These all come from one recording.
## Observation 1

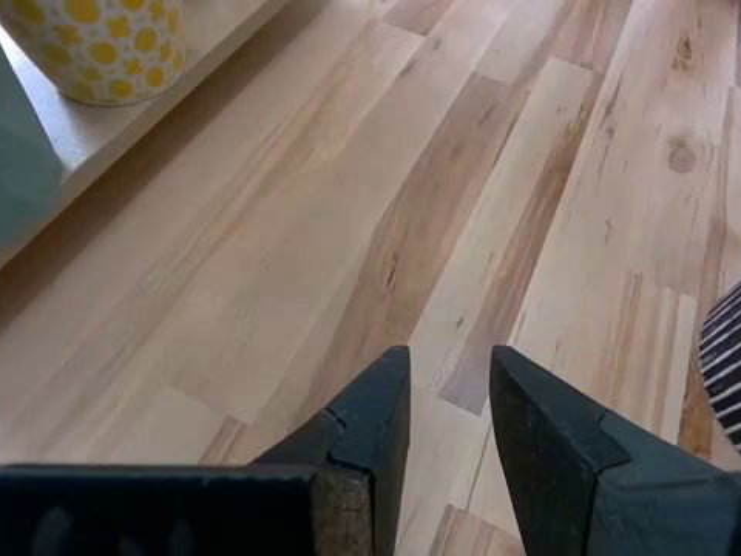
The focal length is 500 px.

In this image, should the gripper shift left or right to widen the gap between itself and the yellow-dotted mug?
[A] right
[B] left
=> A
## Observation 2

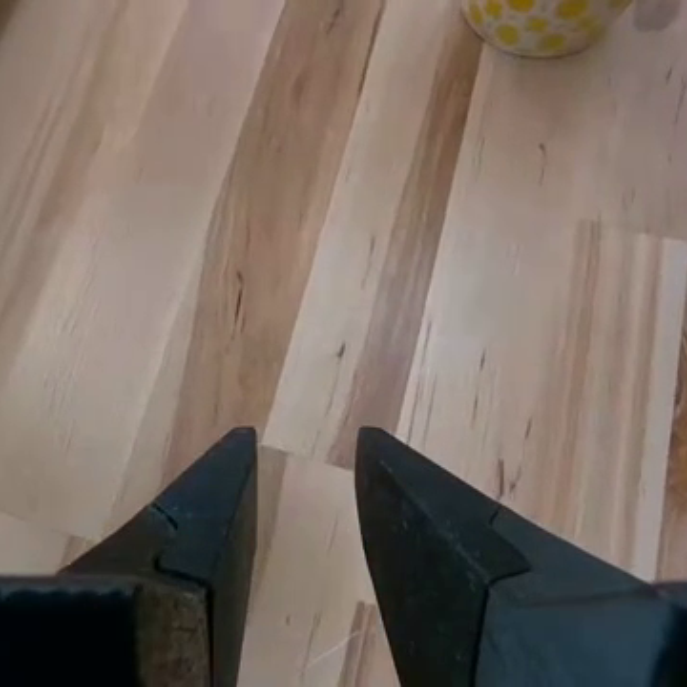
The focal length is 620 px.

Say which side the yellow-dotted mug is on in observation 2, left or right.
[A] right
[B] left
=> A
